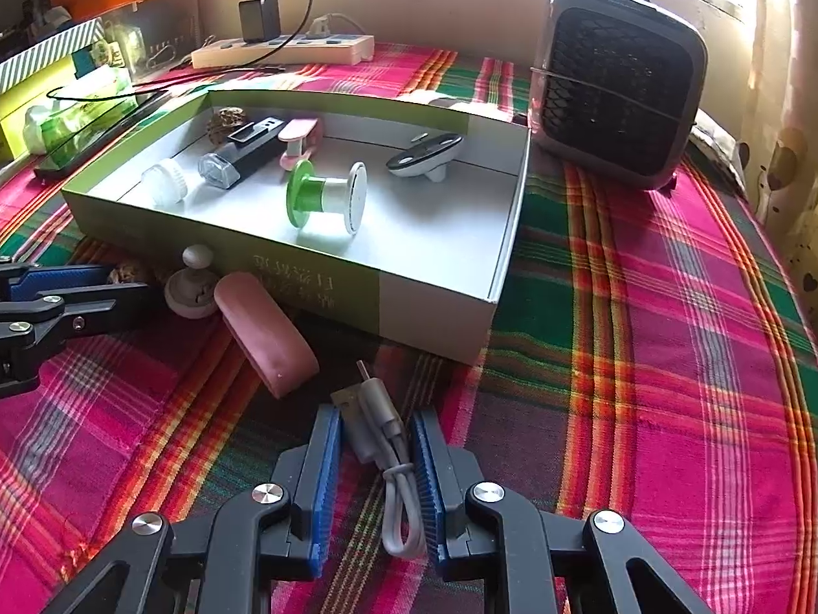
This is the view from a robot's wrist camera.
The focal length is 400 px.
Let's figure out how wide the pink case at pixel (x=265, y=333) is.
around 1.9 cm

Checking: how far is the plaid cloth at pixel (x=650, y=377) from my camera right now?
around 13.7 cm

